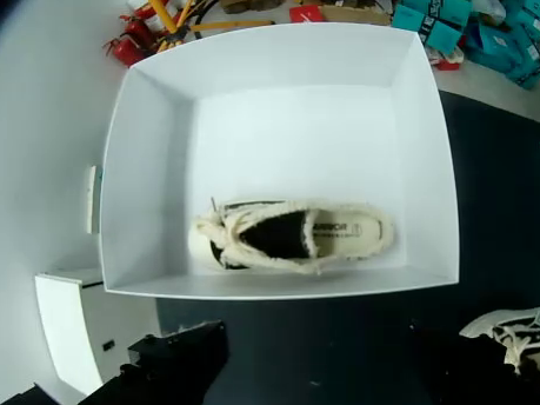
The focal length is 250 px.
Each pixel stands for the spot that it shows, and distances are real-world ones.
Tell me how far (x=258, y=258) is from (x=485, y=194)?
37.1 cm

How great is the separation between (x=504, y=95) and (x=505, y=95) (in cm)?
1.2

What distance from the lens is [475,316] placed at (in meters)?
0.268

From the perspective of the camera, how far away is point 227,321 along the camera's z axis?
0.339 meters

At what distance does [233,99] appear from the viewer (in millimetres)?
388

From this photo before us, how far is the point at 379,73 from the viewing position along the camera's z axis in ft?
1.033

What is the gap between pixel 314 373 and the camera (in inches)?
12.02

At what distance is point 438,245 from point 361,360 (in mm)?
215

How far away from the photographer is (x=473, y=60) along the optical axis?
0.971 metres

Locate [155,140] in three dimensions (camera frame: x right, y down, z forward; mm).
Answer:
(-183, -102, 360)

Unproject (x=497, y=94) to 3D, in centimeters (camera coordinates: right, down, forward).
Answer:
(127.2, -73.0, 91.1)

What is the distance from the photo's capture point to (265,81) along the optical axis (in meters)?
0.363

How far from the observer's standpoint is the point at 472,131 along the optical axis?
1.030 ft

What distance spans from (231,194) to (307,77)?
212 millimetres

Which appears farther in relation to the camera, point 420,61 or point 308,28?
point 308,28

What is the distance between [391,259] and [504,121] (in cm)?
37.3

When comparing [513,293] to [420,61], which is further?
[513,293]

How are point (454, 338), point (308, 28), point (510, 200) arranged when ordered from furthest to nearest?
point (510, 200) → point (308, 28) → point (454, 338)

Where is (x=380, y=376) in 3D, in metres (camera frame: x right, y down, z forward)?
(0.162, 0.264, 0.285)

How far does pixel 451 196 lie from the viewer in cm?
18.6

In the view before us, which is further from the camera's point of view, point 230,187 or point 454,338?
point 230,187

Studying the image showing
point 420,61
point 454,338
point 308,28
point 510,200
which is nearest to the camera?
point 454,338

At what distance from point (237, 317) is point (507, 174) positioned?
1.720 feet
